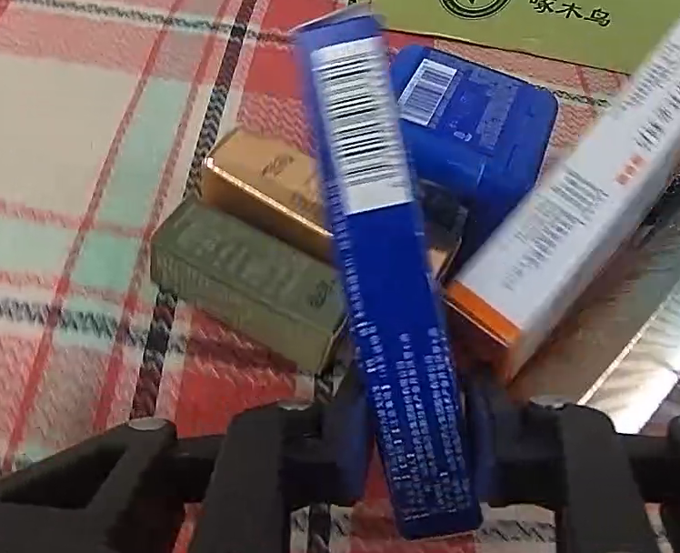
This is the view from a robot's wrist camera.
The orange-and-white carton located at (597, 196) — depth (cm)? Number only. 15.3
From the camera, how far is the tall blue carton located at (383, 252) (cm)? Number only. 12.2
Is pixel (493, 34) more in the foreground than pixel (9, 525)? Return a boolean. false
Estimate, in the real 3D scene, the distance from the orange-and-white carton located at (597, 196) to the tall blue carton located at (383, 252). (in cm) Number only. 6.4
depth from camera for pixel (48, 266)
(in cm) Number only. 20.0
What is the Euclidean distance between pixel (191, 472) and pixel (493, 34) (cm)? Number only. 25.4
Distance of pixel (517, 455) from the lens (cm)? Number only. 10.0
